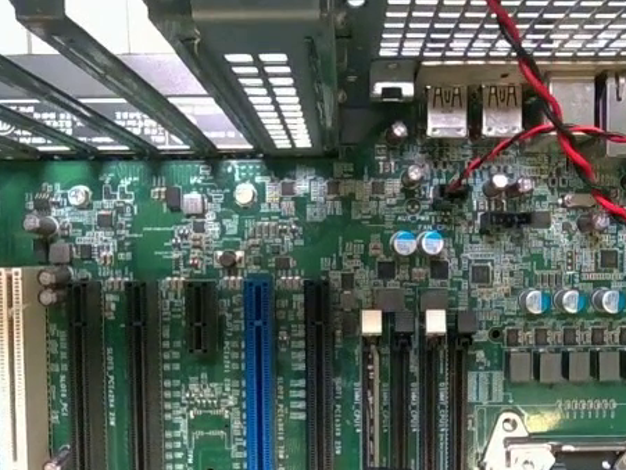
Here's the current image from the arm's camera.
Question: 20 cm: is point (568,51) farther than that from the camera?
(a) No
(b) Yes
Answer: (a)

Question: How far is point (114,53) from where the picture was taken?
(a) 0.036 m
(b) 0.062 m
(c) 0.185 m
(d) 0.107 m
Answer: (d)

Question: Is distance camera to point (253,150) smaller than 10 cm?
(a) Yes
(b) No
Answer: (b)

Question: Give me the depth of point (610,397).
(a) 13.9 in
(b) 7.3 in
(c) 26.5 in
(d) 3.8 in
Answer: (b)

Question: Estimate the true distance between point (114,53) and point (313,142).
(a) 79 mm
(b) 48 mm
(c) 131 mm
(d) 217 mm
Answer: (a)

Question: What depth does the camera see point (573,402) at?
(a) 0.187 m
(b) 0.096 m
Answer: (a)

